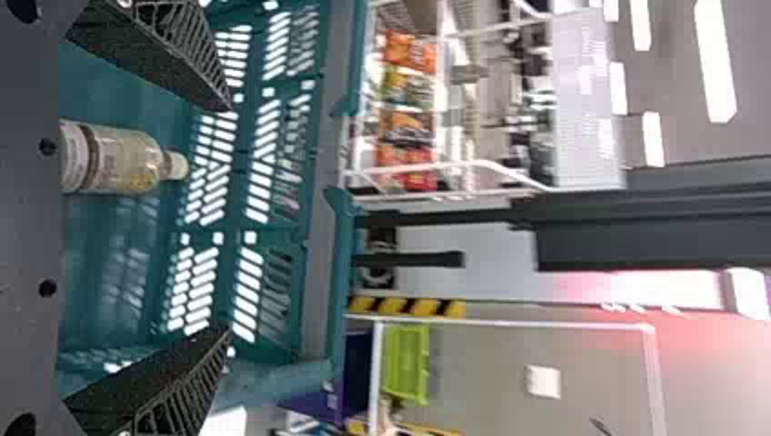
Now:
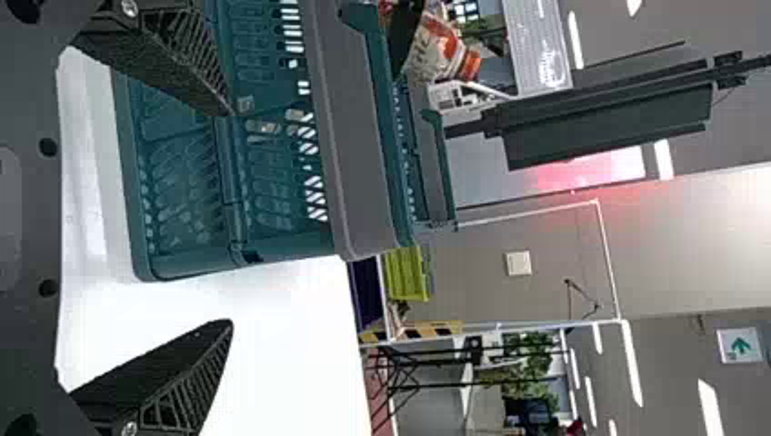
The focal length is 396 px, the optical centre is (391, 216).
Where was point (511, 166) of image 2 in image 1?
[542, 267]
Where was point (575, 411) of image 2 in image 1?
out of view
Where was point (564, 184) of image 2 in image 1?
[608, 298]
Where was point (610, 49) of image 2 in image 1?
[689, 155]
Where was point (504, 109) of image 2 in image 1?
[536, 202]
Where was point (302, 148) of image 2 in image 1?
out of view
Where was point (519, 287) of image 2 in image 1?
[539, 412]
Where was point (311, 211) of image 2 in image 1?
out of view
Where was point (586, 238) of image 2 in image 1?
[631, 370]
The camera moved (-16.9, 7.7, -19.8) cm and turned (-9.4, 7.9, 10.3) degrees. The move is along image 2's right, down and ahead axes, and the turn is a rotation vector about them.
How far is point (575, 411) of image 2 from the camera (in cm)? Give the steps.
Same point in image 1: out of view, so can't triangulate
Depth by eye: about 632.3 cm
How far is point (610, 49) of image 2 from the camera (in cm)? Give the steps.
Same point in image 1: (689, 155)
Lens distortion: small
With the camera's turn undone = (689, 155) rotated by (9.4, -7.9, -10.3) degrees = (603, 48)
Disparity in x = 603 - 610 = -7 px, too small to triangulate
Depth by eye: about 434.9 cm
